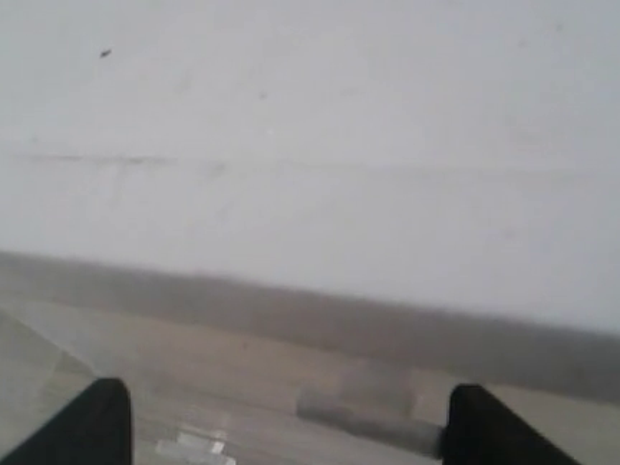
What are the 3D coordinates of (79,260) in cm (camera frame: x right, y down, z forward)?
(-3.6, 0.4, 11.0)

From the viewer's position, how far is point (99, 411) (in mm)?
99

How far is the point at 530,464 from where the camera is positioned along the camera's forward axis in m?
0.090

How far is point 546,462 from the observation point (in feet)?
0.295

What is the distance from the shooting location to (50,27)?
0.539ft

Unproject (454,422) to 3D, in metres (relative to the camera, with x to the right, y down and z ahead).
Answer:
(0.023, 0.030, 0.113)

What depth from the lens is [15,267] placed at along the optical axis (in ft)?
0.395

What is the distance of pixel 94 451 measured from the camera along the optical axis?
0.312 feet

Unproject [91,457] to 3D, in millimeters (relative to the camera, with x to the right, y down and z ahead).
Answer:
(-29, 30, 95)

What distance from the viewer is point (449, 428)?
0.382 ft

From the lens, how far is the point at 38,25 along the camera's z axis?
16.8cm

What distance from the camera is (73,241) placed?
0.367 ft
